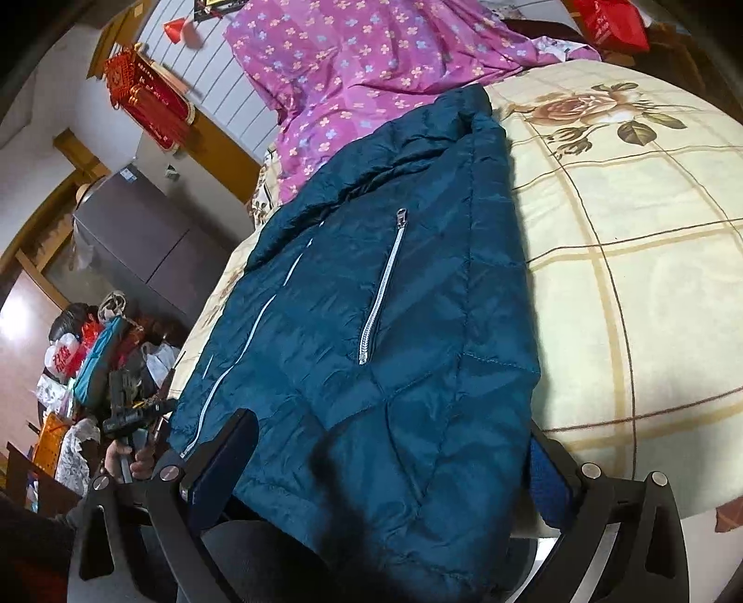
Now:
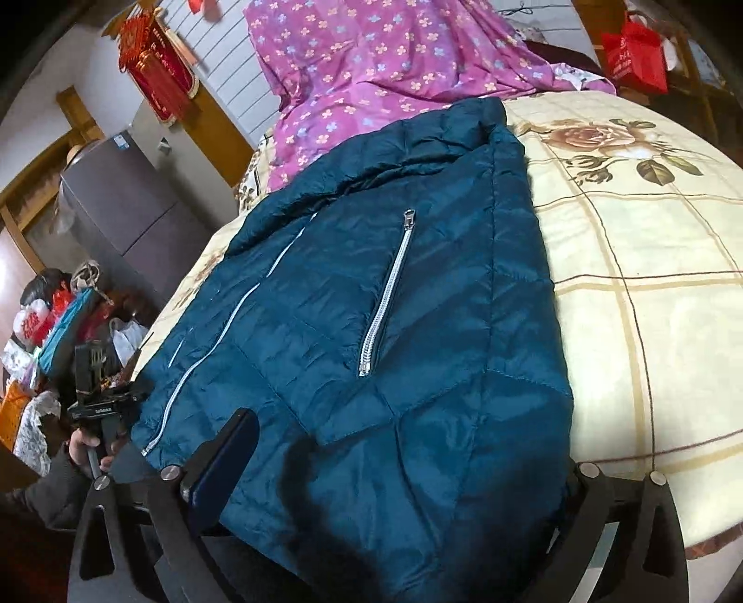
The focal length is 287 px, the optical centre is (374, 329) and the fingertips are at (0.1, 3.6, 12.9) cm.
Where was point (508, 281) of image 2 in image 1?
[483, 269]
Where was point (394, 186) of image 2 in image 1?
[388, 188]
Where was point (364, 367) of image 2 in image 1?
[362, 356]
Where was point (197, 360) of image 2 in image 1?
[226, 369]
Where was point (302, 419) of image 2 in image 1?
[314, 407]
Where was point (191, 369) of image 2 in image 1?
[221, 378]
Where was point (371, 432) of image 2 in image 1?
[367, 412]
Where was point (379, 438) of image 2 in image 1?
[372, 417]
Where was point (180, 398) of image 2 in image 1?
[213, 404]
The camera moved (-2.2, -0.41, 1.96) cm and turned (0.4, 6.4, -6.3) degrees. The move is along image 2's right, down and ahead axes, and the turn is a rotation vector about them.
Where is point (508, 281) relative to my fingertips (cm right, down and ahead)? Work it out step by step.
Match in image 1: (483, 269)
Lens distortion: too large to triangulate
Estimated depth ~ 13.4 cm
Right of the camera ~ 6.9 cm
Down from the camera ~ -2.4 cm
From the fingertips = (right, down, depth) - fingertips = (6.9, -2.4, 13.4) - (0.1, 3.6, 12.9) = (6.8, -6.0, 0.5) cm
Would the fingertips close on that exact spot? no
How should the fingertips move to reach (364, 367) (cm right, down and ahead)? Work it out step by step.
Match in image 1: (362, 356)
Lens distortion: small
Corrected for the turn = (362, 356) rotated by (-0.4, -6.4, 6.3) degrees = (327, 355)
Disparity in x = 327 - 364 = -37 px
Pixels from centre = 327 - 374 = -47 px
Depth = (focal length * move right - pixels from centre * move ahead) / disparity = (287 * (-2.2) - (-47) * 1.96) / (-37) = (-631.4 - (-92.12)) / (-37) = -539.28 / (-37) = 14.6 cm
Right of the camera = (x - centre x) * depth / focal length = (364 - 374) * 14.6 / 287 = -0.5 cm
Down from the camera = (y - centre y) * depth / focal length = (367 - 329) * 14.6 / 287 = 1.9 cm
From the fingertips = (right, down, depth) - fingertips = (-0.5, 1.9, 14.6) - (0.1, 3.6, 12.9) = (-0.6, -1.7, 1.7) cm
Would the fingertips close on that exact spot? no
